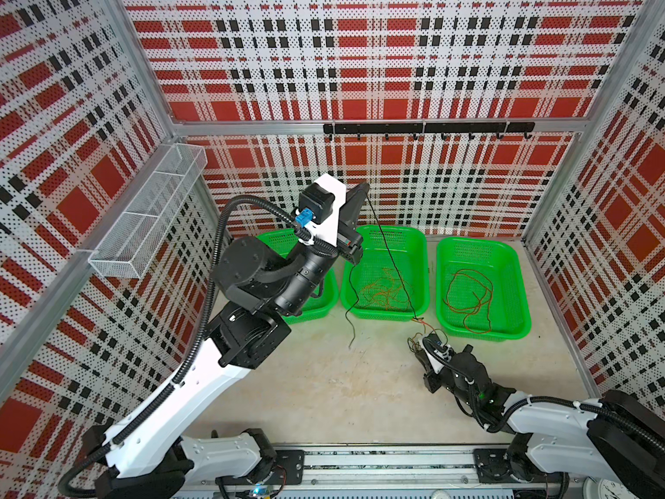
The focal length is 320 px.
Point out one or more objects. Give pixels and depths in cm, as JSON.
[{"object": "black hook rail", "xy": [359, 130], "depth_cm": 89.7}]
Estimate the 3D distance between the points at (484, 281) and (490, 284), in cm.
2.3
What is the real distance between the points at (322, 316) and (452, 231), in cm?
62.4
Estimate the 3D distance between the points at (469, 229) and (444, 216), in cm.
12.0
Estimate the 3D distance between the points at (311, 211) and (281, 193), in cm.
84.3
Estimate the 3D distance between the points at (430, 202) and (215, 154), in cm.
73.9
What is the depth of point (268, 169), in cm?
104.3
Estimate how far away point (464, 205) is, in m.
1.18
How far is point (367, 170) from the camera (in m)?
1.06
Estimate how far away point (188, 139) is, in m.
0.95
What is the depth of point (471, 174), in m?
1.07
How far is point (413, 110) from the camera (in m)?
0.90
